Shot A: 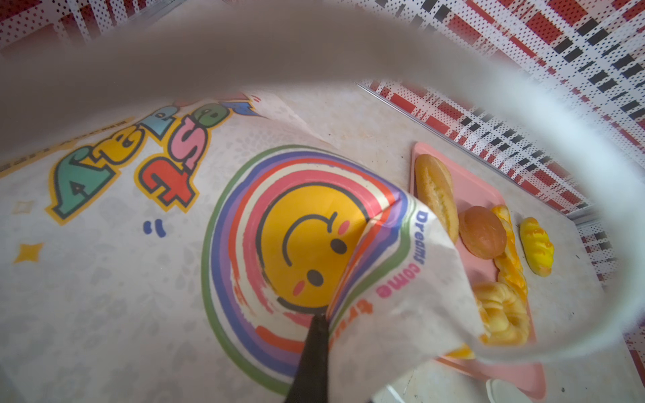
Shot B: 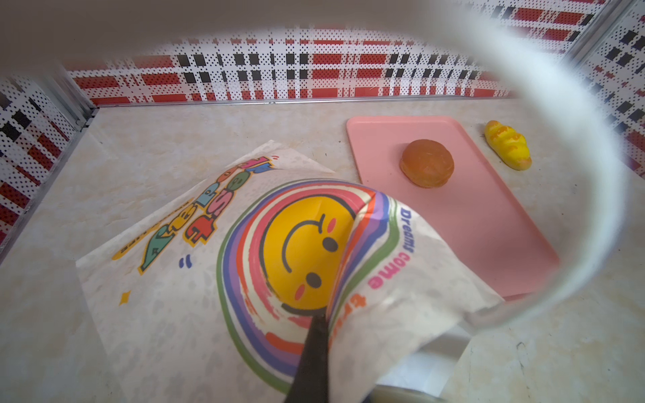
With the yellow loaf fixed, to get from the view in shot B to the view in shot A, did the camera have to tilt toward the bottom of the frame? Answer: no
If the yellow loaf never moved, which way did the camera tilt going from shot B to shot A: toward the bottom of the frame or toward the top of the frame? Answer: toward the top of the frame
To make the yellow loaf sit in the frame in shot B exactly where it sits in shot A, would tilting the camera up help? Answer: yes
